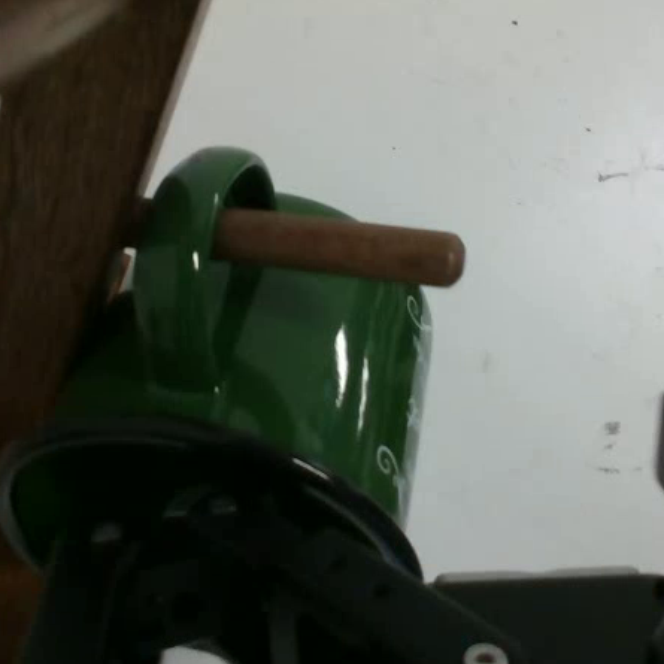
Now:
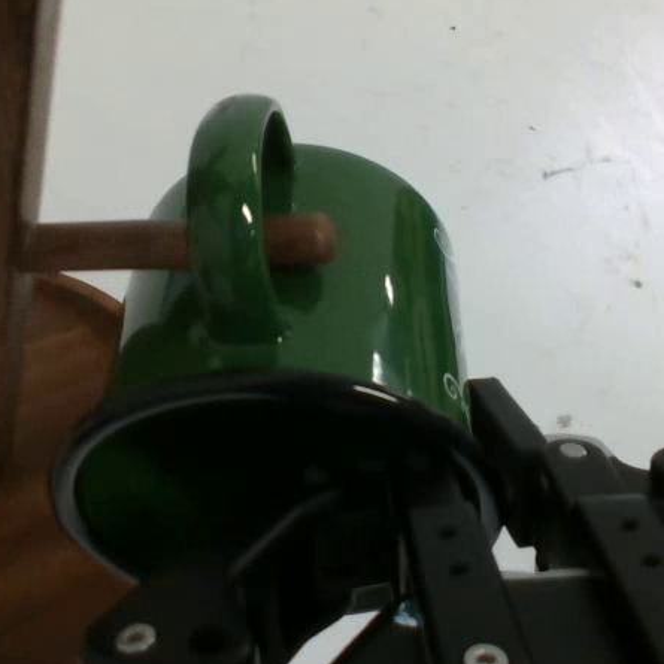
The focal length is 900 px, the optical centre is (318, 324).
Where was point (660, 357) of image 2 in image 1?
out of view
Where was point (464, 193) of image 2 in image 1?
[521, 189]
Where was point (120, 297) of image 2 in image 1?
hidden
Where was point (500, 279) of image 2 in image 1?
[553, 279]
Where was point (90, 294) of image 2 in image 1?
hidden
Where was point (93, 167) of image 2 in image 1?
hidden
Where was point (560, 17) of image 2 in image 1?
[620, 22]
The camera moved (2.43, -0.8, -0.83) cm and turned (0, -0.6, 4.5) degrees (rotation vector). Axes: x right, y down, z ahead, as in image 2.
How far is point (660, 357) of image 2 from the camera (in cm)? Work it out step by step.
In image 1: out of view, so can't triangulate
Depth by eye ≈ 41.8 cm
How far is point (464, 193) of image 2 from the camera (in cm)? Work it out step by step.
In image 1: (521, 189)
Lens distortion: small
Corrected for the turn = (521, 189) rotated by (0, 0.6, -4.5) degrees = (520, 173)
Parallax in x = 520 - 464 = 56 px
Pixels from centre = 520 - 318 = 202 px
Depth = (focal length · move right - pixels from centre · move ahead) / parallax = (900 · 2.43 - 202 · (-0.83)) / 56 = (2187 - (-167.66)) / 56 = 2354.66 / 56 = 42.0 cm
